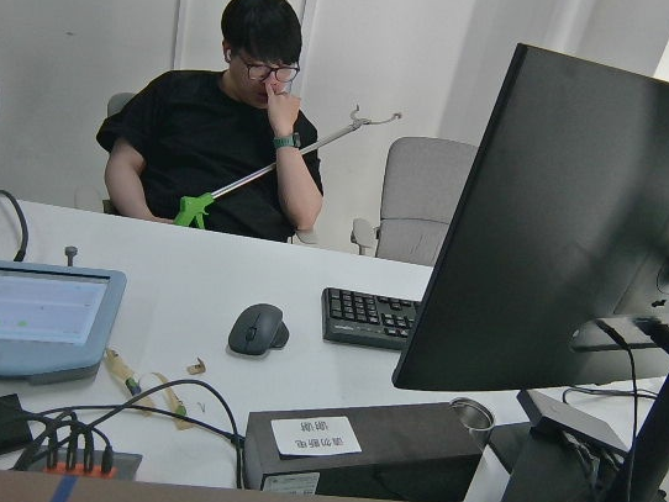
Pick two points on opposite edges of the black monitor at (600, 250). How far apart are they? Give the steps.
Actual span ≈ 31.0 cm
Edge pixels: (550, 385), (664, 82)
Span in pixels = √((664 - 550)² + (385 - 82)²) = 324 px
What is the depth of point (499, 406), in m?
0.775
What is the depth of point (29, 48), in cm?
197.7
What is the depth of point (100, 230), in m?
0.960
